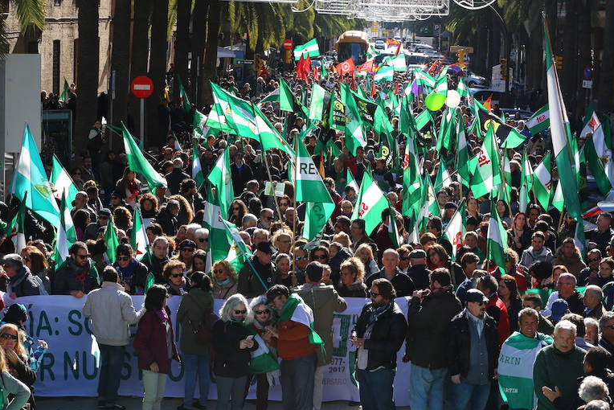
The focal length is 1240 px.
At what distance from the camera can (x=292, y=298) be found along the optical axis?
391 inches

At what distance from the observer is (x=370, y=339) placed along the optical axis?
983 cm

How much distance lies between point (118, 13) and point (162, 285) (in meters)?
18.1

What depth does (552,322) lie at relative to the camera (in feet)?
34.7

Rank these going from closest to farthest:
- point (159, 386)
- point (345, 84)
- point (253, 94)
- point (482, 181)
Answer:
point (159, 386)
point (482, 181)
point (345, 84)
point (253, 94)

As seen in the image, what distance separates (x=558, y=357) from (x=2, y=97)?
11.3 meters

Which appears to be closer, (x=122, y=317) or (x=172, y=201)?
(x=122, y=317)

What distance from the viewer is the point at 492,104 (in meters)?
42.4

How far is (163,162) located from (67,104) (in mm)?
11653

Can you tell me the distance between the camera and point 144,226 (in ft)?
47.2

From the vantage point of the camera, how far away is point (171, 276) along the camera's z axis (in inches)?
448

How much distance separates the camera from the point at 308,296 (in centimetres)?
1038

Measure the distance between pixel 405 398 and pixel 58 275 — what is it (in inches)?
134

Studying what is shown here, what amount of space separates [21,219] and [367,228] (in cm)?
408

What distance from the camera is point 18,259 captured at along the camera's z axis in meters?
11.3

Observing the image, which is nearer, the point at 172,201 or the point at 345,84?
the point at 172,201

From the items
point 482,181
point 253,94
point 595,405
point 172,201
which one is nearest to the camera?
point 595,405

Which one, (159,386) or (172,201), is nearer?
(159,386)

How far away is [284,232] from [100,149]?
43.7 ft

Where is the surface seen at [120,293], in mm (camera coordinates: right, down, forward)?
(-1607, 764, 10630)

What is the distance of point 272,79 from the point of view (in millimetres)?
67136

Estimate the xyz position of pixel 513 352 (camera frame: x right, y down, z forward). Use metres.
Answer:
(1.55, 1.11, 9.29)

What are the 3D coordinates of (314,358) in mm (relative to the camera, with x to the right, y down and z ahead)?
(63, 1261, 10169)
